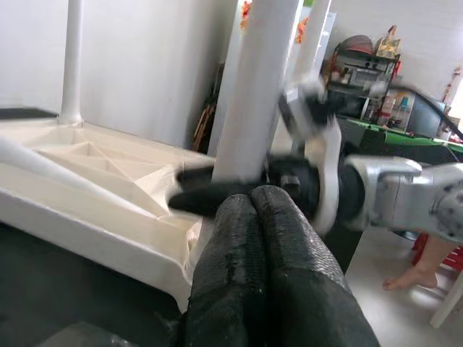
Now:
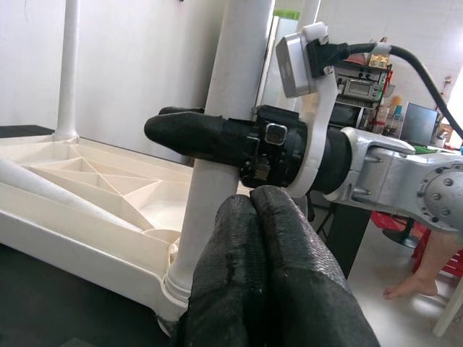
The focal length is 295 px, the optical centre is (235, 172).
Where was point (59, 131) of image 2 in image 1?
[63, 115]
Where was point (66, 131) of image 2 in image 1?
[70, 116]
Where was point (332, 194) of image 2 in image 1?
moved
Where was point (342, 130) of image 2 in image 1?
moved
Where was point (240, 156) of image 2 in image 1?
moved
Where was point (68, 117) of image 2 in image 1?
[73, 100]
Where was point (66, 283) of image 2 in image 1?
[74, 267]
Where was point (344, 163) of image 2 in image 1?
moved
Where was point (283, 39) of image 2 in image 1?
moved
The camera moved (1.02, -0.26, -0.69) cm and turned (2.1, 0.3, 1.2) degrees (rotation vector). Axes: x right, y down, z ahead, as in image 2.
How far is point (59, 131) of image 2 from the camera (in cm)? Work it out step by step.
Match in image 1: (63, 115)
Lens distortion: small
Corrected for the turn = (63, 115) rotated by (-2.1, -0.3, -1.2) degrees = (61, 130)
Parallax in x = 61 - 59 = 2 px, too small to triangulate
Depth ≈ 58.6 cm
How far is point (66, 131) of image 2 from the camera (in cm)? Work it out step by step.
Match in image 1: (70, 116)
Lens distortion: small
Corrected for the turn = (70, 116) rotated by (-2.1, -0.3, -1.2) degrees = (68, 130)
Parallax in x = 68 - 66 = 2 px, too small to triangulate
Depth ≈ 58.7 cm
